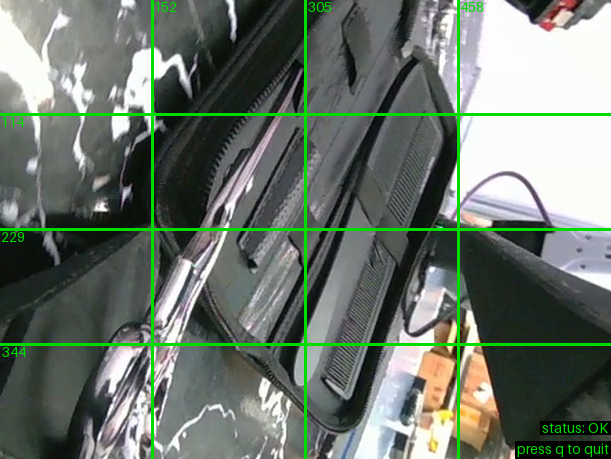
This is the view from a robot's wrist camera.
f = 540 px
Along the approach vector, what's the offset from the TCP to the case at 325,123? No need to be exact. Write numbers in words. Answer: Four inches
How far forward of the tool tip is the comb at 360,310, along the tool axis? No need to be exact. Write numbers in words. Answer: Two inches
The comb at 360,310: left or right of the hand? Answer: Right
